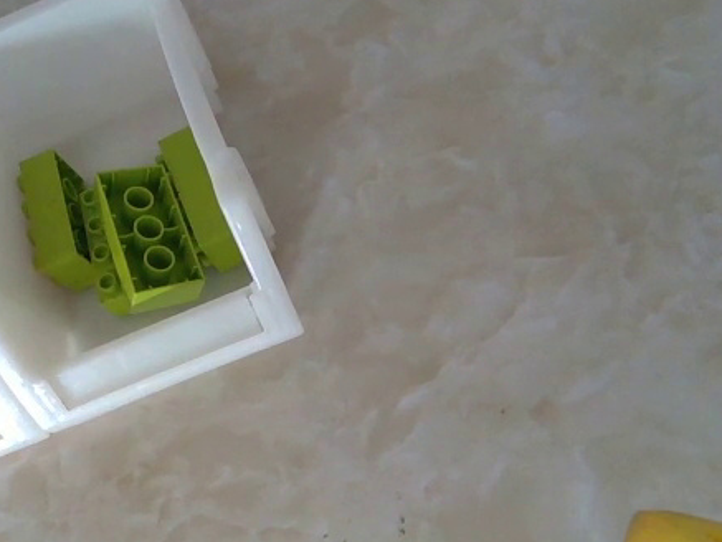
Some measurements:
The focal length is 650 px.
> Depth to the surface at (119, 399), please. (Unit: inches) Digits only.
10.4
> Please tell me the depth of the surface at (441, 332) as seen from the camera. (Unit: inches) Digits only.
11.5
> Estimate how far from the lens the surface at (384, 402) is. (Unit: inches) Digits only.
11.1
